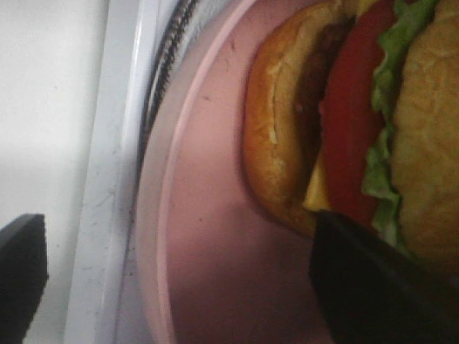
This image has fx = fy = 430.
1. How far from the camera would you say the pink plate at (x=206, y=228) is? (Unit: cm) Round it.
17
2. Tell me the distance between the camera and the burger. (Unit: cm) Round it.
13
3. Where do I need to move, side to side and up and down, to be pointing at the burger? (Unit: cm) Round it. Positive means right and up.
(+5, +3)
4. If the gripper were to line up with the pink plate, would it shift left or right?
right
